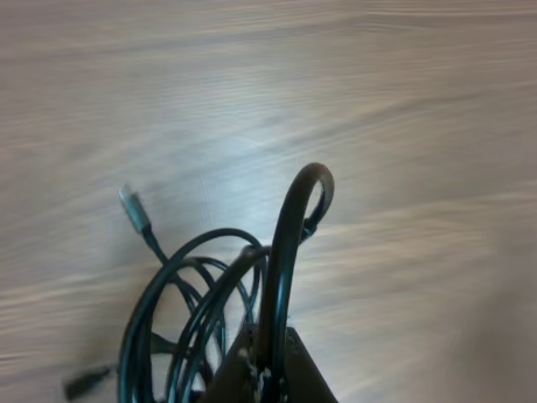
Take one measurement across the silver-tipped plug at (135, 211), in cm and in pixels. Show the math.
Real span: about 4.5 cm
Edge pixels: (124, 185), (143, 228)
Apparent span = sqrt((143 - 124)^2 + (228 - 185)^2) = 47 px
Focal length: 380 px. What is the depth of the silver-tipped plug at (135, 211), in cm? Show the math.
Distance from the camera = focal length * real span / apparent span = 380 * 4.5 / 47 = 36.4 cm
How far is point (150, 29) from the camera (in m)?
0.373
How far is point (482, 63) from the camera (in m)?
0.446
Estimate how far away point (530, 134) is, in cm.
45.5
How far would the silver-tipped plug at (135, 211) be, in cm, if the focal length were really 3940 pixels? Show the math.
Distance from the camera = focal length * real span / apparent span = 3940 * 4.5 / 47 = 377.2 cm
